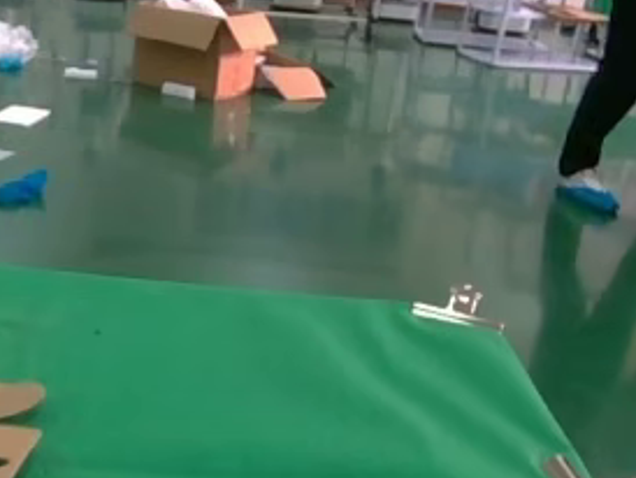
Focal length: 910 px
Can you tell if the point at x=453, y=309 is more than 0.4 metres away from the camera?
yes
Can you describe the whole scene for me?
A green covered surface with metal clips along its edge fills the foreground. Beyond it is a shiny green floor with an open cardboard box, some white and blue scraps, and the leg of a person wearing a blue shoe cover. White frames stand in the background.
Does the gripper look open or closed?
The tan pieces at the left edge, which look like the gripper's jaws, appear slightly open, though they are only partly in view.
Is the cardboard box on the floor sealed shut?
No, its flaps are open.
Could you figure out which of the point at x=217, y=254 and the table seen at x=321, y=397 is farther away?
the point at x=217, y=254
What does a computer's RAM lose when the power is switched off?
The data stored in it.
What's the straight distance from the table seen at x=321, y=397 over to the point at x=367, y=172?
roughly 2.98 metres
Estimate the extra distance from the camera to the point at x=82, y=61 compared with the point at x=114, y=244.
roughly 1.93 metres
